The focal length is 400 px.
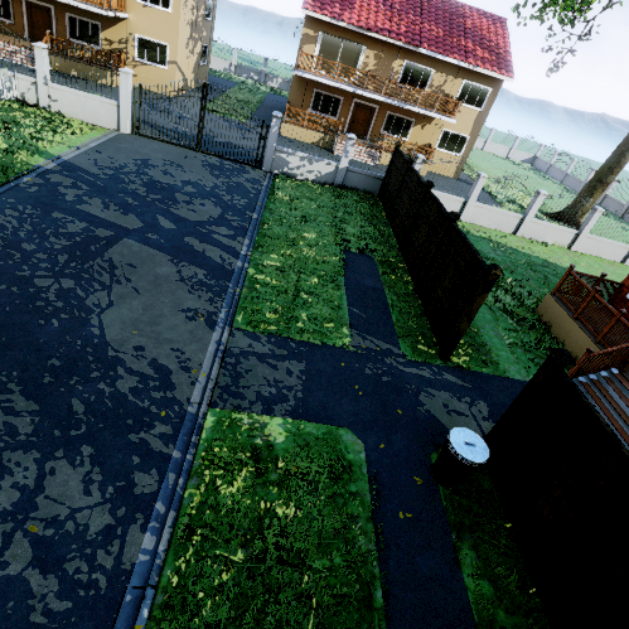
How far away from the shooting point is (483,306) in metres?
12.6

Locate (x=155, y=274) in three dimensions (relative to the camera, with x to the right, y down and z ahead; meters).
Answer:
(-3.84, -0.99, 9.69)

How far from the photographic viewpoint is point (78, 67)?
2300cm

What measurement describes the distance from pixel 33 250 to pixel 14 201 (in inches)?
104

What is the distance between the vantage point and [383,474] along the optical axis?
675 cm

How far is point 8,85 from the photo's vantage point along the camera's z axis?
15.9 m

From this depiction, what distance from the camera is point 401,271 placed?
13013 millimetres

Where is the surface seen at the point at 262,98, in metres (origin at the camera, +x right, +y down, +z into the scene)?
(-4.54, -18.88, 34.56)

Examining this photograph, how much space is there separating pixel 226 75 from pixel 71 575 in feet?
147

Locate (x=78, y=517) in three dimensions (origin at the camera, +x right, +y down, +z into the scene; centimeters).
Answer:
(-297, 254, 515)

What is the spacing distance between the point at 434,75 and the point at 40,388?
1080 inches

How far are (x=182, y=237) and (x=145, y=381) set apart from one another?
5.55 metres

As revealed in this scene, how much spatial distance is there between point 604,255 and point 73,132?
84.5ft

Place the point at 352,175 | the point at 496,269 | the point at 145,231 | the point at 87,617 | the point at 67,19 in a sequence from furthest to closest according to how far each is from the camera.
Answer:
1. the point at 67,19
2. the point at 352,175
3. the point at 145,231
4. the point at 496,269
5. the point at 87,617

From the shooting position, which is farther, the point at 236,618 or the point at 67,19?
the point at 67,19

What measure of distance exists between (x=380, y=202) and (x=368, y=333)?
10.6 m

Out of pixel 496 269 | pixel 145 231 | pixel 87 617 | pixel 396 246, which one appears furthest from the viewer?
pixel 396 246

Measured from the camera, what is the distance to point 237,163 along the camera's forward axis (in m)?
18.2

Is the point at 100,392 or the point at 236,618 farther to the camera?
the point at 100,392

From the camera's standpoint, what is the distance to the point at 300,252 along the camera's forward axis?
1248 cm

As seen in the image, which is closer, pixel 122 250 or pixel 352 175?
pixel 122 250

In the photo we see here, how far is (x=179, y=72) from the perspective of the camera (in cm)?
2562

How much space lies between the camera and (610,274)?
62.9ft
